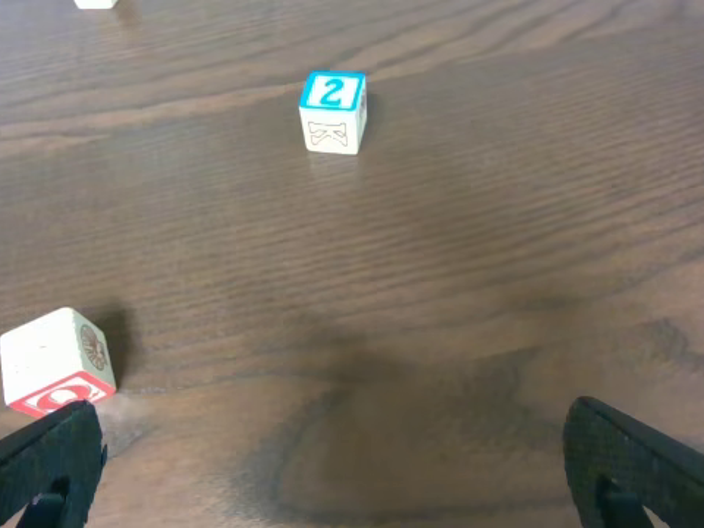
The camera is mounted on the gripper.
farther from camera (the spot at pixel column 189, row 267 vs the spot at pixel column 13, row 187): The spot at pixel column 13, row 187.
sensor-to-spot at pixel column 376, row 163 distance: 9.9 inches.
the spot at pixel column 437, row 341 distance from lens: 7.9 inches.
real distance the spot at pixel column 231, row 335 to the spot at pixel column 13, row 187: 6.7 inches.
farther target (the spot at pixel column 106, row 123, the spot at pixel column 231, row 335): The spot at pixel column 106, row 123.
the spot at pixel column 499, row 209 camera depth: 9.2 inches.
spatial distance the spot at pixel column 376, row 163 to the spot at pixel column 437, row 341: 4.0 inches.
